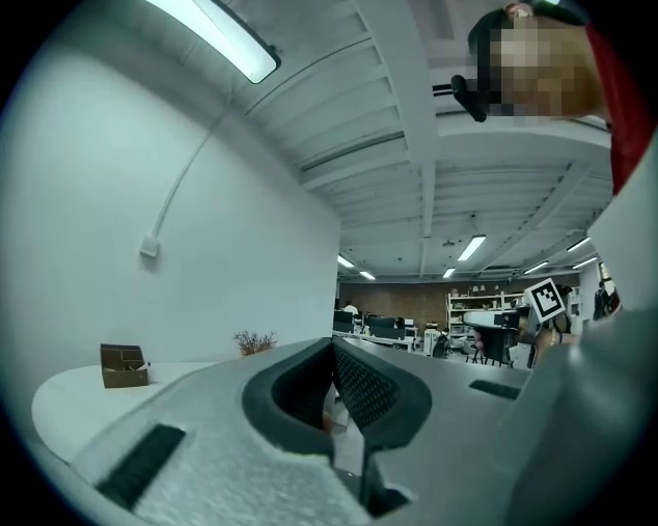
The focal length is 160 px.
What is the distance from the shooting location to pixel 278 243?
51.63 inches

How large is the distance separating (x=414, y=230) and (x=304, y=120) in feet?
8.091

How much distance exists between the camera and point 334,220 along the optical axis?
2.270 meters

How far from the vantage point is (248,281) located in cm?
104.6

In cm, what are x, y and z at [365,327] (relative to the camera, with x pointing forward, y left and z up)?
(385.0, -95.3, -167.4)

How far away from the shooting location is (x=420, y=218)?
2249 millimetres

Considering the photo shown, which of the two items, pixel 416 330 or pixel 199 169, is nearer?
pixel 199 169

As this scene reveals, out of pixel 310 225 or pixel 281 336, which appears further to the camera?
pixel 310 225

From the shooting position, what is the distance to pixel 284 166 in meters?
1.382

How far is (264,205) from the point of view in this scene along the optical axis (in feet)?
3.881

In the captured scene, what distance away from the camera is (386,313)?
5.108 meters

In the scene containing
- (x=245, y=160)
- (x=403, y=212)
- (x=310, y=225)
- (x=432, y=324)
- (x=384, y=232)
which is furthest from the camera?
(x=432, y=324)

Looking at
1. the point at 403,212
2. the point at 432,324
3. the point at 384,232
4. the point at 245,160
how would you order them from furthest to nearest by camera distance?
the point at 432,324 > the point at 384,232 > the point at 403,212 > the point at 245,160

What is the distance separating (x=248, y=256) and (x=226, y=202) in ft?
1.325

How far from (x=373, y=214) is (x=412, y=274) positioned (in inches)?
126.31

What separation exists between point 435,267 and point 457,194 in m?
3.127

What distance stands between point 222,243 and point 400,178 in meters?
1.851

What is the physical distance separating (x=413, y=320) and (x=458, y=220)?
374.1 centimetres

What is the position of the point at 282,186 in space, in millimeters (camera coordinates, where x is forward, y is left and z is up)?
(1361, 437, 727)

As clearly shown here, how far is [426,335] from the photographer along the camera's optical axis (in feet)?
14.809

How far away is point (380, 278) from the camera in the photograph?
206.18 inches

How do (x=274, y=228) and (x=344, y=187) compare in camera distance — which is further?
(x=344, y=187)

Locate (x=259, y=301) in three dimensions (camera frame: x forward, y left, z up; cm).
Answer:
(112.0, 52.4, -29.4)
